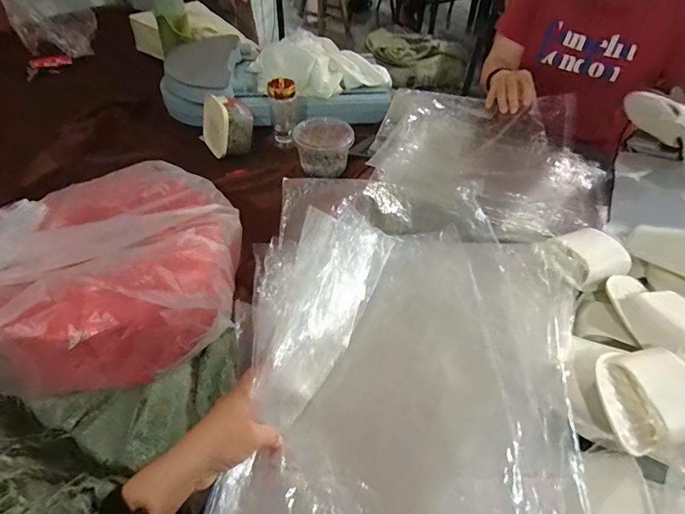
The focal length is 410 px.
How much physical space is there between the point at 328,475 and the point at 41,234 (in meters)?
0.387

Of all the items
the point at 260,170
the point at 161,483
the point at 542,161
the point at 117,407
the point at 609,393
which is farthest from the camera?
the point at 260,170

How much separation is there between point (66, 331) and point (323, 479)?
0.962 feet

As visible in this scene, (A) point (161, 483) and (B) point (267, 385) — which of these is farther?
(B) point (267, 385)

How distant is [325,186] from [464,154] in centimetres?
36.9

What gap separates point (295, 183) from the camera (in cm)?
55.3

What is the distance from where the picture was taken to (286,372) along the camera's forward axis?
16.72 inches

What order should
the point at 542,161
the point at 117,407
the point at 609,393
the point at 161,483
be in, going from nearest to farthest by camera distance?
1. the point at 161,483
2. the point at 609,393
3. the point at 117,407
4. the point at 542,161

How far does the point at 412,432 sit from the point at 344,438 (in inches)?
2.75

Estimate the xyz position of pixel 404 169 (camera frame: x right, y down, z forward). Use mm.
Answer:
(116, -164, 775)

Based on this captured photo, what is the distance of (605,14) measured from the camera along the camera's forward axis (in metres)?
0.851

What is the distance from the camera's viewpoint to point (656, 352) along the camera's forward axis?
446 mm

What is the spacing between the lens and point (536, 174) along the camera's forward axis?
74.1 centimetres

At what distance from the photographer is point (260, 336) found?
0.446 m

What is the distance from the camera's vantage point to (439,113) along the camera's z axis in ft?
2.845

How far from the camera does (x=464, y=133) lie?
2.737 ft

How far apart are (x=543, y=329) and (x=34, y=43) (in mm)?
1462

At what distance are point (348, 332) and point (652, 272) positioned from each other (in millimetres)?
468

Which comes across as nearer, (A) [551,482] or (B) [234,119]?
(A) [551,482]

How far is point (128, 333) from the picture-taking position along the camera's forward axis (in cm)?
42.6

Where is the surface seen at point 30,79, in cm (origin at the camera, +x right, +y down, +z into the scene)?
(-78.5, -44.5, 102.4)

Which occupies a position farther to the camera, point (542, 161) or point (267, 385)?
point (542, 161)

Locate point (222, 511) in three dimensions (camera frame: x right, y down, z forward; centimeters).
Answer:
(-10.9, 23.0, 37.1)
